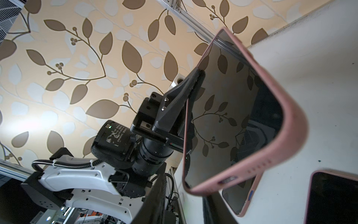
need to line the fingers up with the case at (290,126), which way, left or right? For the case at (290,126), it's right.
